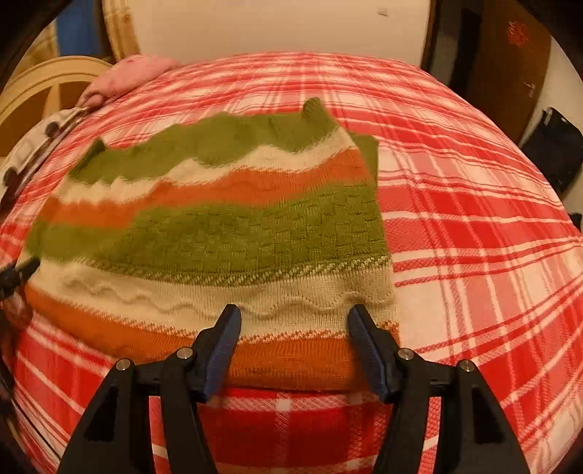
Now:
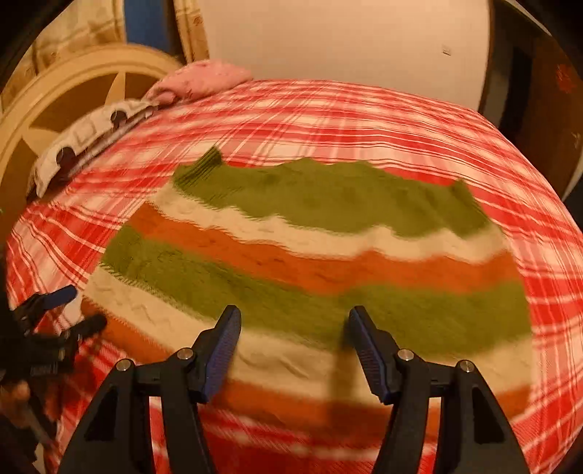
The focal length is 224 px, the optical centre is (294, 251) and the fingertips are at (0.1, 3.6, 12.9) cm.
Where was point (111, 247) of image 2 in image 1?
[29, 238]
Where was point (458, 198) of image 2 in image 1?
[309, 117]
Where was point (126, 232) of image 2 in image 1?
[37, 224]
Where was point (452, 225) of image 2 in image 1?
[286, 143]
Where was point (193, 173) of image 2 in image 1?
[82, 162]
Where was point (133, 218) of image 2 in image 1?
[40, 212]
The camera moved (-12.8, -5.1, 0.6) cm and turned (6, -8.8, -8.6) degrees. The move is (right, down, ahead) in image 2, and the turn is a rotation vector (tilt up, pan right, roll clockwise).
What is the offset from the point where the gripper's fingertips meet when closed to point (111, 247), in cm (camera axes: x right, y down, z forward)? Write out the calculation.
Match in image 1: (29, 238)
Lens distortion: too large to triangulate
Depth ≈ 17.1 cm
Right of the camera ≈ -18.5 cm
Down from the camera ≈ -0.4 cm
Offset = (right, down, depth) − fingertips = (-18.5, -0.4, 17.1) − (0.1, 3.6, 12.9) = (-18.6, -4.0, 4.2) cm
Would closing now pinch that exact spot? no
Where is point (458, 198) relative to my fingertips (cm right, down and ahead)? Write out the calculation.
Match in image 1: (309, 117)
Lens distortion: too large to triangulate
Depth ≈ 21.1 cm
Right of the camera ≈ 19.8 cm
Down from the camera ≈ -6.4 cm
Offset = (right, down, depth) − fingertips = (19.8, -6.4, 21.1) − (0.1, 3.6, 12.9) = (19.7, -10.0, 8.2) cm
Would closing now pinch that exact spot? no
